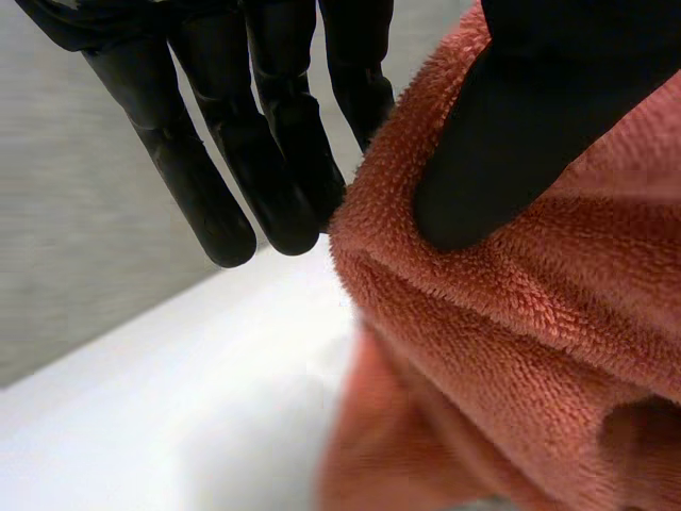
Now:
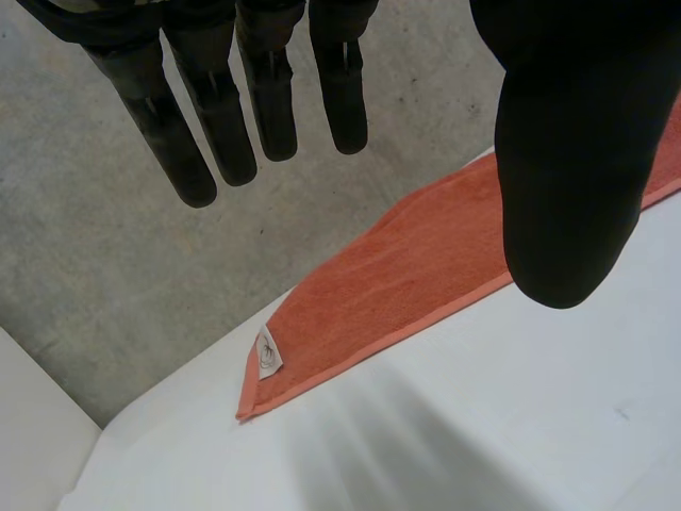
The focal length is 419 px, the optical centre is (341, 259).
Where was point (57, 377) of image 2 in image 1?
out of view
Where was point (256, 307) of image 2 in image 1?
[6, 382]
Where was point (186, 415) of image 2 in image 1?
out of view
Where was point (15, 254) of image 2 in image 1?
out of view
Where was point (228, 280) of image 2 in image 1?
out of view
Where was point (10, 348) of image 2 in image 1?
out of view
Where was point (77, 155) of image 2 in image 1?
out of view
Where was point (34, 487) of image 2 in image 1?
out of view
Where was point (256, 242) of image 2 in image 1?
[17, 302]
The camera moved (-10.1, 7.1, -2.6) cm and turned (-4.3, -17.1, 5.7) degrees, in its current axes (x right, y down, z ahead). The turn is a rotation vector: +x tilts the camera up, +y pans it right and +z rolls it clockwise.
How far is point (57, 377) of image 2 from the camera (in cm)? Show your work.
Match in image 1: out of view, so can't triangulate
Estimated depth ≈ 59.3 cm
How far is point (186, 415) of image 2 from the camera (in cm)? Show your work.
Match in image 1: out of view, so can't triangulate
Estimated depth ≈ 48.2 cm
